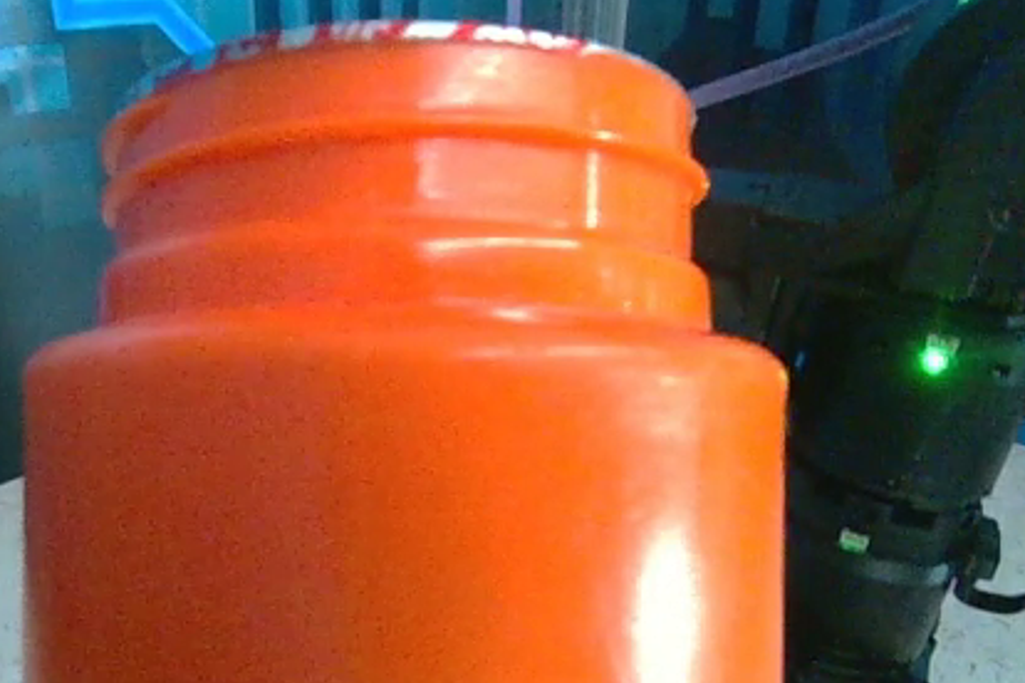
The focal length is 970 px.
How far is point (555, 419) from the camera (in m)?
0.046
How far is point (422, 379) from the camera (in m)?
0.044
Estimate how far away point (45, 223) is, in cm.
54.1
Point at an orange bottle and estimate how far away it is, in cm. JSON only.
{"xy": [402, 463], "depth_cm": 4.5}
